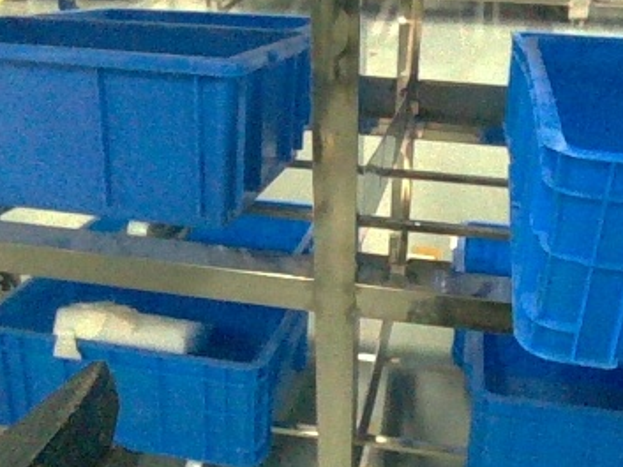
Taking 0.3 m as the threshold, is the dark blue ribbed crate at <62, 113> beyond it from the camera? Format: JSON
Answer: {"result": true}
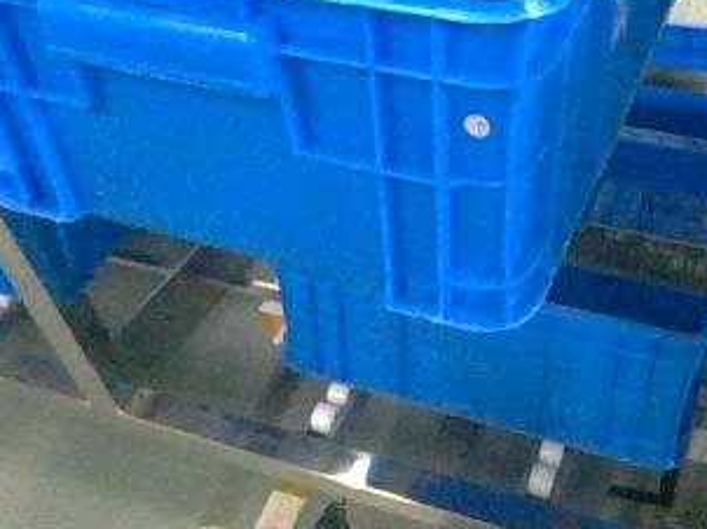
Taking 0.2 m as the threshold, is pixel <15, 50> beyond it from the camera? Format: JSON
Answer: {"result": true}
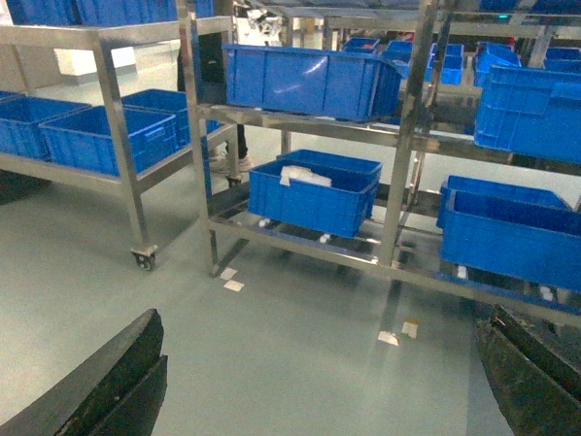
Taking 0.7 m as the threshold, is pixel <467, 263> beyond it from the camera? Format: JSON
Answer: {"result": true}
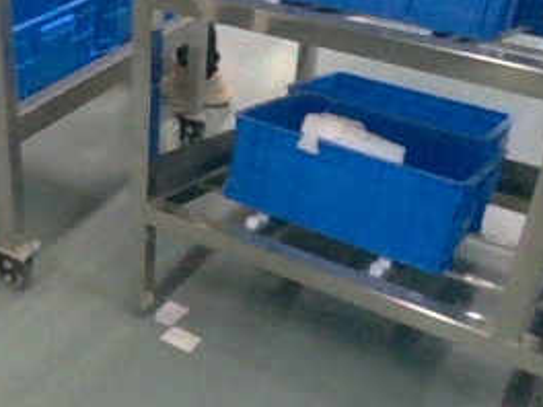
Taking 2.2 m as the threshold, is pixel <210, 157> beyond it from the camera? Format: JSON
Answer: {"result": false}
